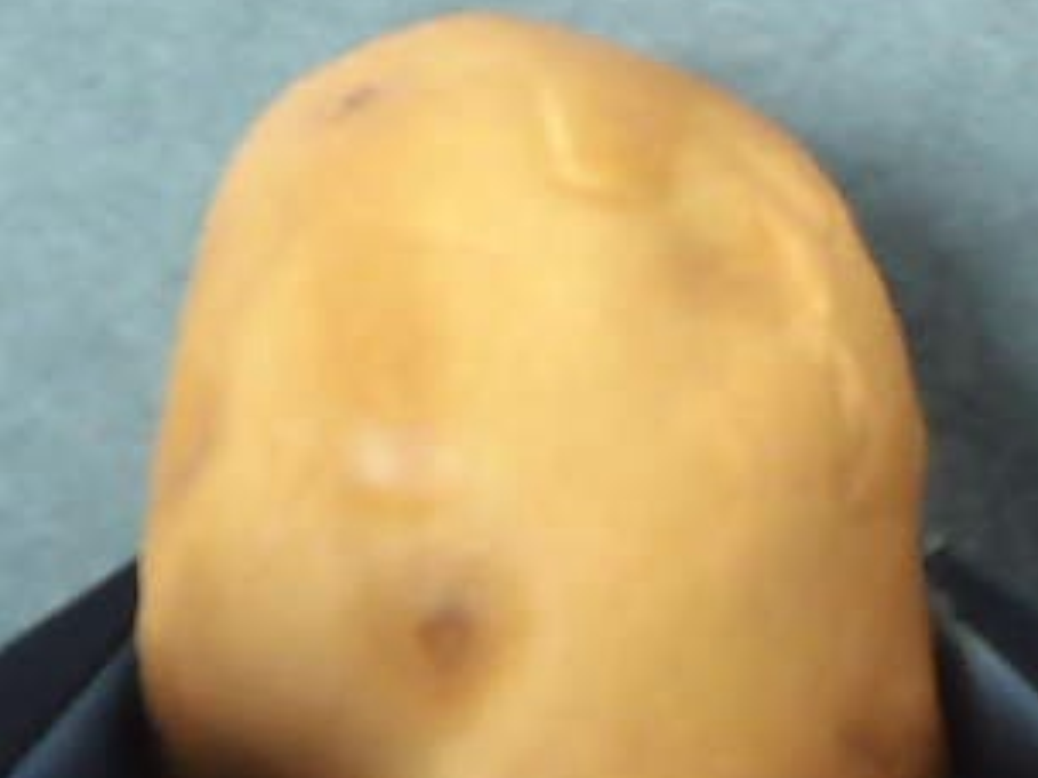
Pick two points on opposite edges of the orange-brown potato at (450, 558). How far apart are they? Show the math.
Real size ≈ 5.1 cm
Edge pixels: (142, 558), (919, 558)
Size in the image = 919 − 142 = 777 px
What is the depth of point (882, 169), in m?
0.17
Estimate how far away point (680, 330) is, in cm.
9.3
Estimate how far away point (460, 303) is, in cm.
9.2
